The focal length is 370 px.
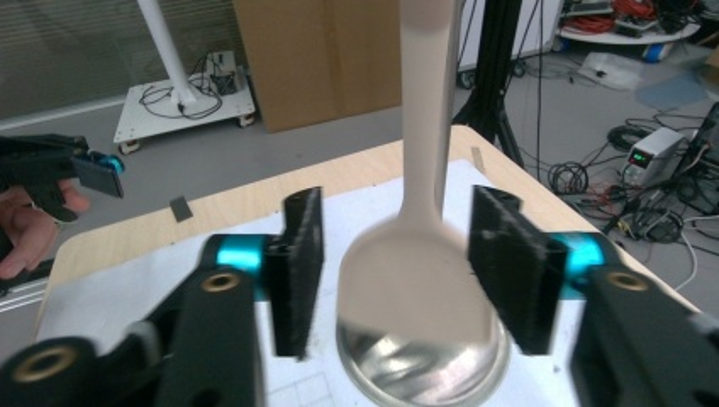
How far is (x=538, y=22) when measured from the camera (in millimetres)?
2048

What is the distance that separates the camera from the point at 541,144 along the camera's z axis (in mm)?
1700

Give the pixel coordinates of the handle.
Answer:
(428, 94)

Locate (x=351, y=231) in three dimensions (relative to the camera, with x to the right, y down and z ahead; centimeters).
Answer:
(-0.8, 3.2, 41.6)

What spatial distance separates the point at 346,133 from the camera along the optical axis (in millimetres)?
1822

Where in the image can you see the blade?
[414,287]

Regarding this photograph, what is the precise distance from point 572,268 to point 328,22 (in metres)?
1.743

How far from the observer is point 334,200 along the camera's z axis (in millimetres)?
458

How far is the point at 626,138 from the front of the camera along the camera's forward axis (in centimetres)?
163.3

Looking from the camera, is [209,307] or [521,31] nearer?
[209,307]

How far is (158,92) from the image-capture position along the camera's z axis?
2.098 meters

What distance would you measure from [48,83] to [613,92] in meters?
3.119

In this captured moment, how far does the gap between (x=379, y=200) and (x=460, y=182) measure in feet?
0.355

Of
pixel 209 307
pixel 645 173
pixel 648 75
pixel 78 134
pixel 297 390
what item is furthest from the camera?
pixel 648 75

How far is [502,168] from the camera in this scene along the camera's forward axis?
0.511 meters

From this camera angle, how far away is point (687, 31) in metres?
2.232

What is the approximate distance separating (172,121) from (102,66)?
2.180ft

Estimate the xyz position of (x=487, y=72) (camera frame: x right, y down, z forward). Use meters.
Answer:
(0.426, -0.435, 1.221)

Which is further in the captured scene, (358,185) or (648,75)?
(648,75)
